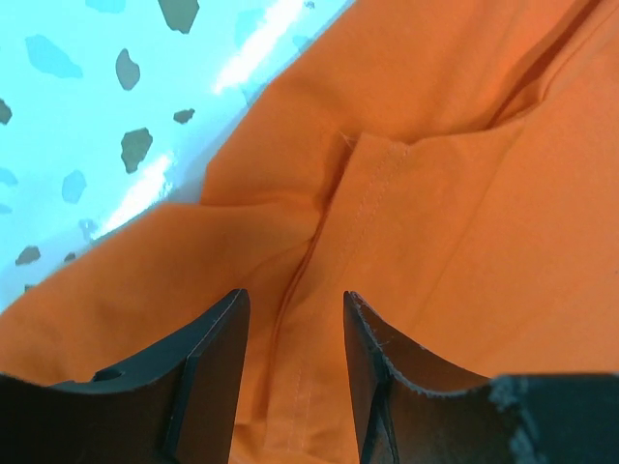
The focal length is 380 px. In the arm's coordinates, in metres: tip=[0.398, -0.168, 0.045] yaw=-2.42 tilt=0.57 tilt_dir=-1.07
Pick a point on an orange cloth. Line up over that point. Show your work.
Orange cloth: pixel (427, 168)
Where the gripper would land: (290, 276)
Gap right in the picture ~ 0.057 m
Gap up in the picture ~ 0.048 m
Picture right, in the arm's axes = (cos(yaw), sin(yaw)) = (cos(-2.42), sin(-2.42)) = (-0.751, -0.661)
Picture up, in the arm's axes = (-sin(yaw), cos(yaw)) = (0.661, -0.751)
Move = gap right * picture right + gap up * picture up = 0.057 * (-0.751, -0.661) + 0.048 * (0.661, -0.751) = (-0.011, -0.074) m
Goal = tip + move = (0.398, -0.168) + (-0.011, -0.074) = (0.387, -0.242) m
Length of the move = sqrt((-0.011)**2 + (-0.074)**2) = 0.075 m
Lined up before the move (within 0.02 m)? 0.075 >= 0.02, so no
